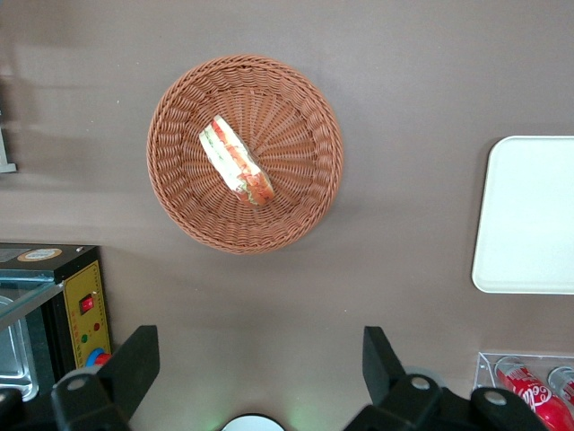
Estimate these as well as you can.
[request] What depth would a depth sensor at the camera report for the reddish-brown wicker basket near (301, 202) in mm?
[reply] 571 millimetres
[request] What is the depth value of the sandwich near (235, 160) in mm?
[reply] 473 millimetres
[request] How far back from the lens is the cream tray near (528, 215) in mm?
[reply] 571 millimetres
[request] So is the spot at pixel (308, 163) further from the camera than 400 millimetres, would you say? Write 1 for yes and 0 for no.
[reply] 1
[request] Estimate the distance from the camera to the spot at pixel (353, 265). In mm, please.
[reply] 613 millimetres
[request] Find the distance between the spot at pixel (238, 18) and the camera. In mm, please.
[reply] 521 millimetres
